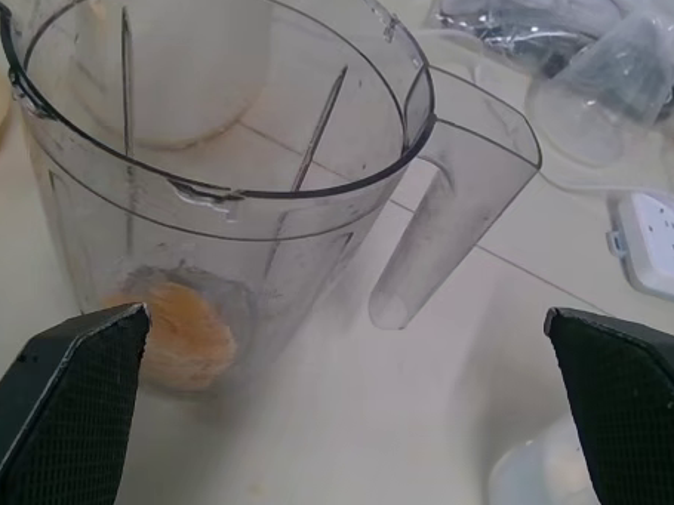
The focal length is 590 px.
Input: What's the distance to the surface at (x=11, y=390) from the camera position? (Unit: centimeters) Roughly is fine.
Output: 6
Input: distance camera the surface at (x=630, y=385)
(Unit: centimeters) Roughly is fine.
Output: 8
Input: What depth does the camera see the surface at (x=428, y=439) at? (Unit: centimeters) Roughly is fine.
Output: 30
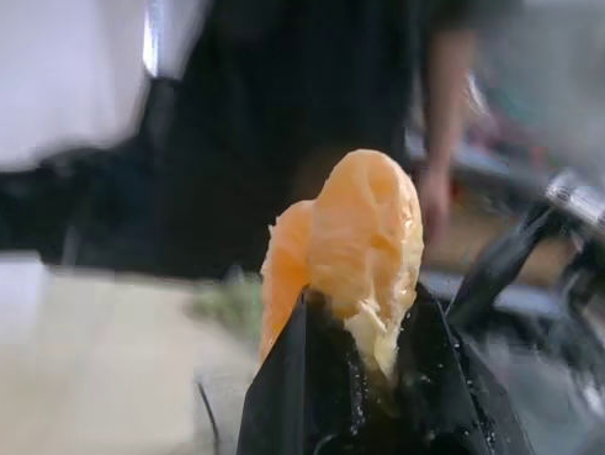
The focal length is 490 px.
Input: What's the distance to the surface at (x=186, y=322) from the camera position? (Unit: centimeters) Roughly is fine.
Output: 54
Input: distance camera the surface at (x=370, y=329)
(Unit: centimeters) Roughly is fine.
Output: 7
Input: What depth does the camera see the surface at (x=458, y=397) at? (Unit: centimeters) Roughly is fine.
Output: 6
